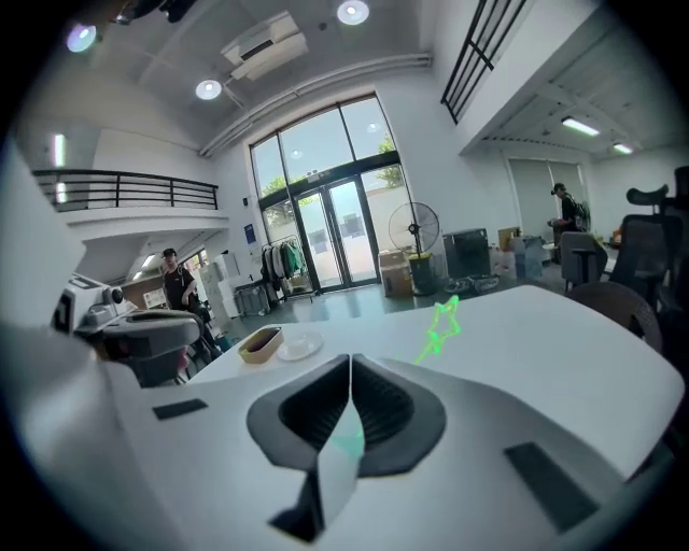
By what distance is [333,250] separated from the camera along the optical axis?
3.907 m

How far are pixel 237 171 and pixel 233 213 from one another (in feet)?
4.007

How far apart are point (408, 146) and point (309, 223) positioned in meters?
2.868

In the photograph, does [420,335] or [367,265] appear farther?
[367,265]

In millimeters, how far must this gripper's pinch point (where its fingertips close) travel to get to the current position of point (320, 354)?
414

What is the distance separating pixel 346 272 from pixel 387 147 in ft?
10.195

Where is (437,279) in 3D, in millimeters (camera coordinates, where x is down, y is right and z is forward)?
(117, 1741, 2994)

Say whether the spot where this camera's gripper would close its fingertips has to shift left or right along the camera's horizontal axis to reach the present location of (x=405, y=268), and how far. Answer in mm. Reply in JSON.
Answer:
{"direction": "right", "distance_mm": 967}

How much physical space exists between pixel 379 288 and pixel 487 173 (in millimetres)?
3561

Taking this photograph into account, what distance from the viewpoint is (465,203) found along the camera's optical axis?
2865mm

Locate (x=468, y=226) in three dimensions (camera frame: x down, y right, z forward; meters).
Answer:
(-1.001, 2.542, 2.953)

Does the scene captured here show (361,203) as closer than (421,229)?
No

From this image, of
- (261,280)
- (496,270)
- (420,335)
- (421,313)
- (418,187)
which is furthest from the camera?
(261,280)

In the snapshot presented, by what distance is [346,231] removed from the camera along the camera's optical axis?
3.734 metres

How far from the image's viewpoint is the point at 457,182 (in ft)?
9.193

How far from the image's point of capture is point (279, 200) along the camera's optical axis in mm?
3824

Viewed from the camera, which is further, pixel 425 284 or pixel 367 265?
pixel 367 265

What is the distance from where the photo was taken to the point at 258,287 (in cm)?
359.9

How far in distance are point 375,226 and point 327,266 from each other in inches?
59.15

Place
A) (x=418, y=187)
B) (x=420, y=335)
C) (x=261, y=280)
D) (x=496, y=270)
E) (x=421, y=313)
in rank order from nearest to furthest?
(x=420, y=335)
(x=421, y=313)
(x=496, y=270)
(x=418, y=187)
(x=261, y=280)

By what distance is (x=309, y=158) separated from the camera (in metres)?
3.502

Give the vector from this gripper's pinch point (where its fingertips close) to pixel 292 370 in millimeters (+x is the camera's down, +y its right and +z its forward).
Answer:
(222, -155, 298)

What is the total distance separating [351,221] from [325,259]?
113.9 cm

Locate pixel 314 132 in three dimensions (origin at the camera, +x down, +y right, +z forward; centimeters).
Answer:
(-357.2, -88.4, 332.8)

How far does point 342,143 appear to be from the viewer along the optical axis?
3.264 metres

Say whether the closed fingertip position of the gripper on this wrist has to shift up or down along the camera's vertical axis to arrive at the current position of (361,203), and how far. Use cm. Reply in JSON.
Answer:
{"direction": "up", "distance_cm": 161.8}

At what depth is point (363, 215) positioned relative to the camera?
139.35 inches
